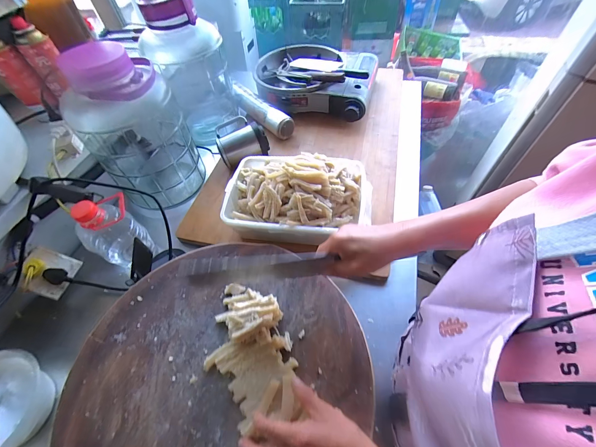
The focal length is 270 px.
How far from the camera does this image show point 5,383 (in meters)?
0.473

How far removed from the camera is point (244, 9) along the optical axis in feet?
3.671

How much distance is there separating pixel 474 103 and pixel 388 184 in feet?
4.538

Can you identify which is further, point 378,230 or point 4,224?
point 4,224

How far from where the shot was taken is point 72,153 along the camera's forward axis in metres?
0.582

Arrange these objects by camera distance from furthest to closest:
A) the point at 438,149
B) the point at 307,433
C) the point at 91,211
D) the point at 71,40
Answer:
the point at 438,149, the point at 71,40, the point at 91,211, the point at 307,433

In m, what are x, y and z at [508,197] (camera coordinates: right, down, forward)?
(0.250, -0.031, 0.322)

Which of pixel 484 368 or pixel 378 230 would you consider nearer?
pixel 484 368

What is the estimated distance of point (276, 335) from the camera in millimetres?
438

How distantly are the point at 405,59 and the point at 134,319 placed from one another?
1.411 m

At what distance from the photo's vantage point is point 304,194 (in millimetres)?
534

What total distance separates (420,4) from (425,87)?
62.09 inches

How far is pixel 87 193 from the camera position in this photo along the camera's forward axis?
1.646 feet

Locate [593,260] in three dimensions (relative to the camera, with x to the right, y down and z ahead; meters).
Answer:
(0.188, 0.024, 0.173)

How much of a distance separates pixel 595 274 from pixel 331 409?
311mm

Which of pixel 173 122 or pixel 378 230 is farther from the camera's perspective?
pixel 173 122

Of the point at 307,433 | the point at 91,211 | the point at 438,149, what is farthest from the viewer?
the point at 438,149

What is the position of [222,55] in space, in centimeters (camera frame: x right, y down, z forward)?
(-20.2, -45.1, 73.0)

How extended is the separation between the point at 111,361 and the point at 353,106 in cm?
80.9

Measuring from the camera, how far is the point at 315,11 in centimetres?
137.9

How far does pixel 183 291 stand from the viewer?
0.507 m

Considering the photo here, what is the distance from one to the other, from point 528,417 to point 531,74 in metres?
2.344

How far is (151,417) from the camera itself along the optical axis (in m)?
0.394
